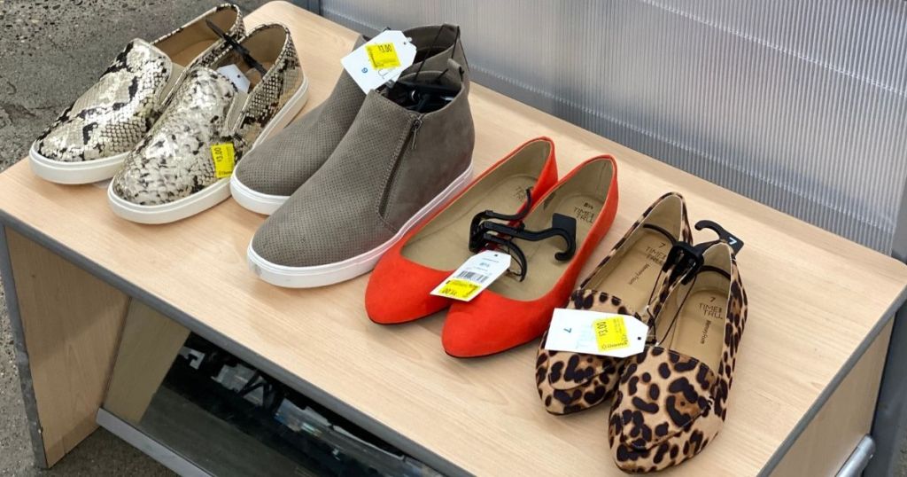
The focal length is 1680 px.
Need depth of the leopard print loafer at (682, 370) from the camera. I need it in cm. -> 130.9 cm.
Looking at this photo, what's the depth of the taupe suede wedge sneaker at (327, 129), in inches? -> 61.1 in.
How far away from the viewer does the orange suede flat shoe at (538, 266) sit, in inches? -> 58.1 in.
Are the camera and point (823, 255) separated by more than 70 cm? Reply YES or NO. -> YES.
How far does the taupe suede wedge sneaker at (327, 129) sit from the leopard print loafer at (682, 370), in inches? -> 17.1 in.
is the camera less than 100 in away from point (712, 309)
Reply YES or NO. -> YES.
